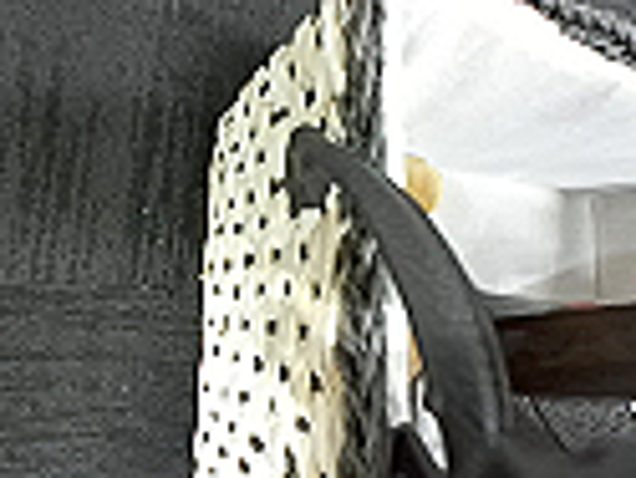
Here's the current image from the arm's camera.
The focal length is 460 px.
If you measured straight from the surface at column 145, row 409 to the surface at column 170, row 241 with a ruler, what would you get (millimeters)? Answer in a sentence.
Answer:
The 3D distance between the surface at column 145, row 409 and the surface at column 170, row 241 comes to 132 millimeters.
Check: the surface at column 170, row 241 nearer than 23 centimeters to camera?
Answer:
No
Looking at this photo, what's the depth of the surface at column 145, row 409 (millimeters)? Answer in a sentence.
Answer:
Measured from the camera, the surface at column 145, row 409 is 357 millimeters away.
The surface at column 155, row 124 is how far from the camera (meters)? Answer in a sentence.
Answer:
Looking through the camera, the surface at column 155, row 124 is about 0.355 meters away.
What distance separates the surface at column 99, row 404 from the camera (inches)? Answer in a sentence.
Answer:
The surface at column 99, row 404 sits 13.5 inches from the camera.
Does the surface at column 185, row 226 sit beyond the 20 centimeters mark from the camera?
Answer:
Yes
